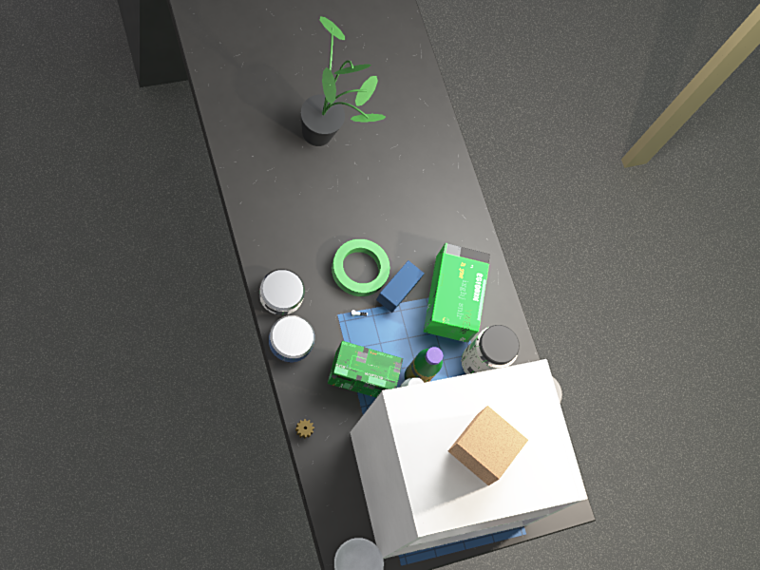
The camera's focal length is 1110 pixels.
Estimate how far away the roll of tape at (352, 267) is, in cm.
220.1
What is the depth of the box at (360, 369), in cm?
203.8
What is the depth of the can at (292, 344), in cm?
212.3
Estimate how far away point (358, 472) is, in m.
2.061
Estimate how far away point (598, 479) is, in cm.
311.6
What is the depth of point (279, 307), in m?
2.104
